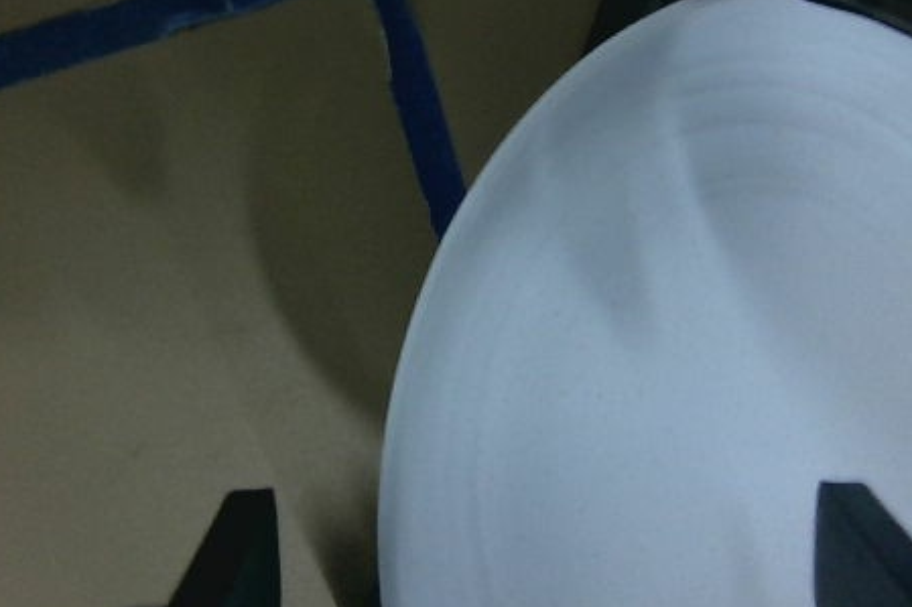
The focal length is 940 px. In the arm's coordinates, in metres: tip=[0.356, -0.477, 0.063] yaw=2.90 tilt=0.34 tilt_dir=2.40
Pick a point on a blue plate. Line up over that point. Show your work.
Blue plate: at (766, 360)
Going straight down, the gripper lands at: (482, 424)
Offset right in the image ≈ 0.073 m
Offset up in the image ≈ -0.004 m
Image right, in the arm's axes = (cos(yaw), sin(yaw)) = (cos(2.90), sin(2.90)) = (-0.971, 0.239)
Image up, in the arm's axes = (-sin(yaw), cos(yaw)) = (-0.239, -0.971)
Move = offset right · image right + offset up · image up = 0.073 · (-0.971, 0.239) + (-0.004) · (-0.239, -0.971) = (-0.070, 0.021) m
Goal = tip + move = (0.356, -0.477) + (-0.070, 0.021) = (0.286, -0.456) m
Length of the move = √((-0.070)² + 0.021²) = 0.073 m
Lined up before the move (within 0.02 m)? 0.073 ≥ 0.02, so no
